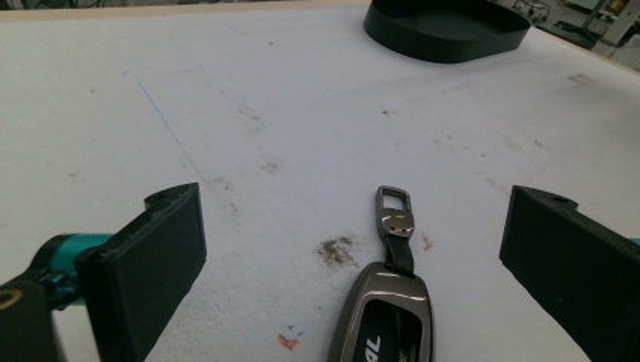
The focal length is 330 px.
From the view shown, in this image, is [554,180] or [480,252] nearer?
[480,252]

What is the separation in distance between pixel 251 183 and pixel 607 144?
358mm

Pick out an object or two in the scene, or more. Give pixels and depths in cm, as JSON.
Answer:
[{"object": "metal clip", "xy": [394, 207], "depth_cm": 21.2}, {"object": "dark metallic key fob", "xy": [390, 317], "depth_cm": 14.8}]

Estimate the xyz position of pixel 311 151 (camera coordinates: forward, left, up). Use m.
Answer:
(0.238, 0.006, 0.021)

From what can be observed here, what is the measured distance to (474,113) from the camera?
0.323 metres

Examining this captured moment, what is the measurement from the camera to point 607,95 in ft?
1.406

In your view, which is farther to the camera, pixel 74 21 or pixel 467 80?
pixel 467 80

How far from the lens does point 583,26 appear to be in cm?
209.6

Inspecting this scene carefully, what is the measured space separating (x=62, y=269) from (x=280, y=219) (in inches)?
4.91

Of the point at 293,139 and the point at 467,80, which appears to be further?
the point at 467,80

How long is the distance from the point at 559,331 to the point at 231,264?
0.173 metres

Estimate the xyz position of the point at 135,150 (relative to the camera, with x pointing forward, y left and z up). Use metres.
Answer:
(0.208, 0.118, 0.020)

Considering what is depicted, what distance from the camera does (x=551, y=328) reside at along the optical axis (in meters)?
0.170

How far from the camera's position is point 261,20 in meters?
0.398

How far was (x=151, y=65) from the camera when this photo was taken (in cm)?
28.3

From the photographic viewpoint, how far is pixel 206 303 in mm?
148

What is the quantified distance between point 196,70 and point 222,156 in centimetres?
11.9

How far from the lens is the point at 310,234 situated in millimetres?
185
